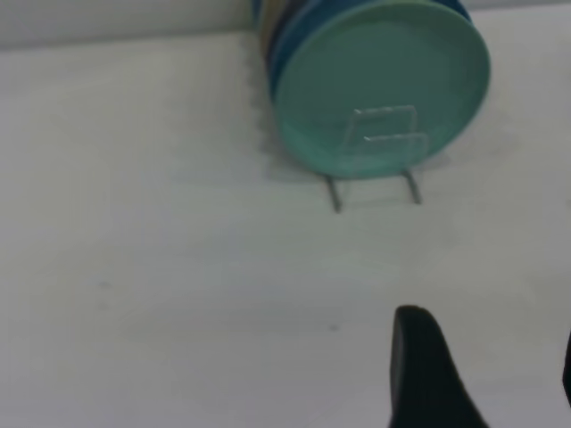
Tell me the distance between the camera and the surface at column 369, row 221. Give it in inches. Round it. 21 in.
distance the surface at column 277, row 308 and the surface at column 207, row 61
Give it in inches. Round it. 14 in.
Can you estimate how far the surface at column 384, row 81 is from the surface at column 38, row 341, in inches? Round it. 15 in.
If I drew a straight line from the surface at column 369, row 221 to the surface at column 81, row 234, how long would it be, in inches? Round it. 11 in.
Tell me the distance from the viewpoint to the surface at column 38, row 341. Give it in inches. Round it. 19 in.
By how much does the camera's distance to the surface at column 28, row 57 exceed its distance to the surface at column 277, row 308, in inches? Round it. 8 in.
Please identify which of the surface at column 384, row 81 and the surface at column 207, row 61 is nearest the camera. The surface at column 384, row 81.
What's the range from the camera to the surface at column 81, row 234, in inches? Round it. 21 in.
